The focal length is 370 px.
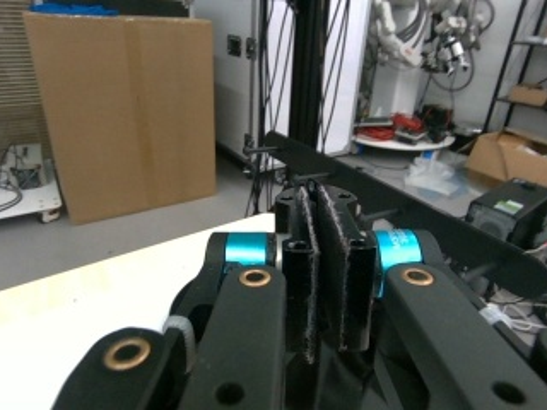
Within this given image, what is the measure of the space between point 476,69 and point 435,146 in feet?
2.932

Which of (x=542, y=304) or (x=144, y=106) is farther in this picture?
(x=144, y=106)

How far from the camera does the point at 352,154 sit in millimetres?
2840

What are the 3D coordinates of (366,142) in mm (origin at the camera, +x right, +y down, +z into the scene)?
(680, -457, 2716)

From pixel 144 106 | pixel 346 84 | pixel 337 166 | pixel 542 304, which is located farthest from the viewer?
pixel 346 84

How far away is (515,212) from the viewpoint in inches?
51.46

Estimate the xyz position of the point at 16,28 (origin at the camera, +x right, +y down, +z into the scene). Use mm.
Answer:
(-1246, -858, 1782)

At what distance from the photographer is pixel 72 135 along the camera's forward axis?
5.237 feet

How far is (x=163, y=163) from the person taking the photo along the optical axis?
1.870 m

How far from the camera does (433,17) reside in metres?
2.788

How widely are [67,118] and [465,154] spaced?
2750 millimetres

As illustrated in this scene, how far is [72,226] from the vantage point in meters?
1.761

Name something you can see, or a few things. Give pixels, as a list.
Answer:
- crossbar (424, 226)

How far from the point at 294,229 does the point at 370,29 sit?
9.212ft

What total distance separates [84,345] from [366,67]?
9.359ft

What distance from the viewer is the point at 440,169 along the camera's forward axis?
2612 millimetres

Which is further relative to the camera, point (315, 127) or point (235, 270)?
point (315, 127)

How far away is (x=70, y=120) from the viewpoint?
1.566 metres
